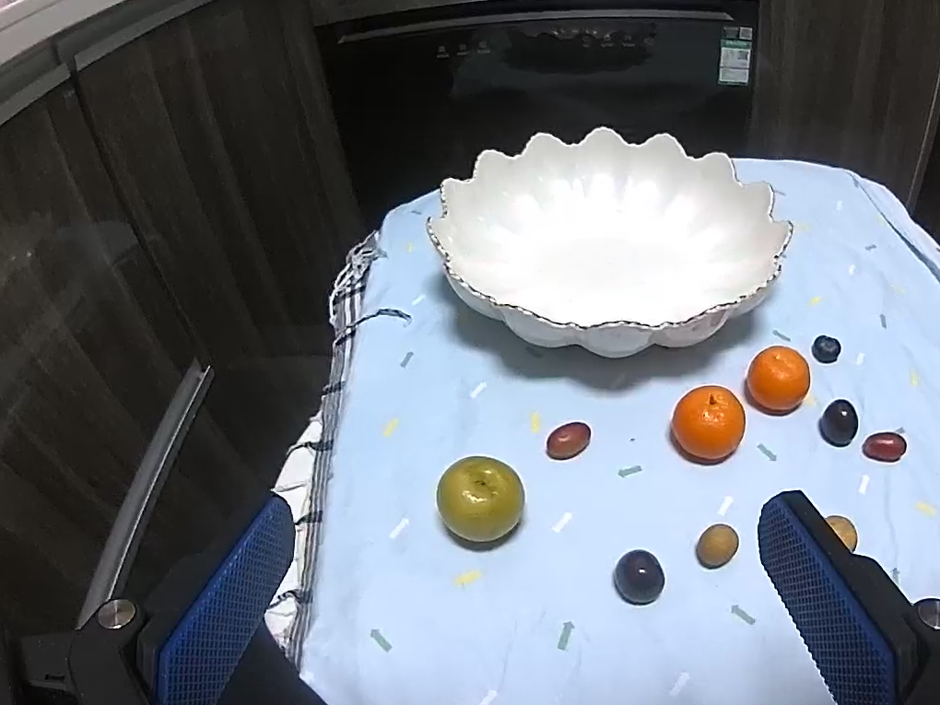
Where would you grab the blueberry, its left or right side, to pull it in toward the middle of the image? left
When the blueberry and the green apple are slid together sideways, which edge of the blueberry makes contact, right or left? left
